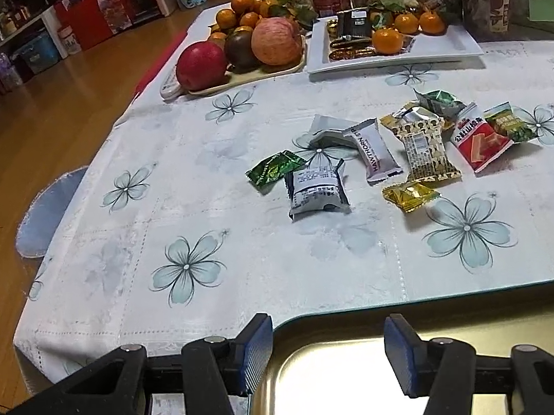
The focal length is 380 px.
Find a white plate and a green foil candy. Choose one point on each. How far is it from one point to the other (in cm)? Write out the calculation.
White plate: pixel (456, 43), depth ~ 50.0 cm
Green foil candy: pixel (276, 166), depth ~ 38.0 cm
Gap in the image plane ~ 32.3 cm
Depth gap = 50.0 - 38.0 = 12.0 cm
Straight-line distance = sqrt(gap in the image plane**2 + depth gap**2) = sqrt(32.3**2 + 12.0**2) = 34.5 cm
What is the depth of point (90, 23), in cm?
210.5
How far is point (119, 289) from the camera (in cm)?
33.6
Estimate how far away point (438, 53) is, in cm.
46.5
